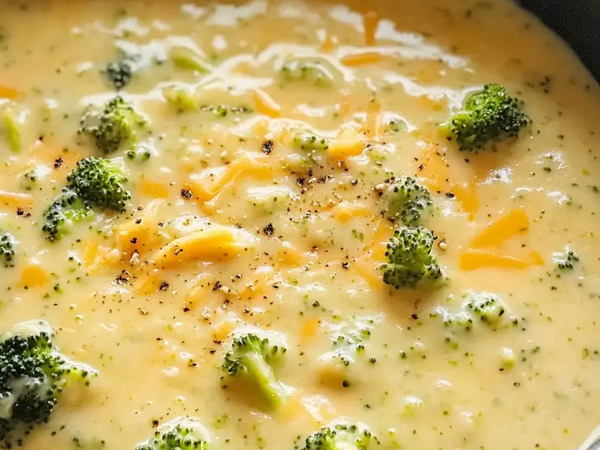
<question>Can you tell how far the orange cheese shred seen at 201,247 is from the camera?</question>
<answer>451 millimetres</answer>
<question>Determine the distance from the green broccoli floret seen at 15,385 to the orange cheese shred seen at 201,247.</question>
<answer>76 millimetres</answer>
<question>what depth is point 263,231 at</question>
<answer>461 millimetres</answer>
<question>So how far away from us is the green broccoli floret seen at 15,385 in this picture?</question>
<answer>417 millimetres</answer>
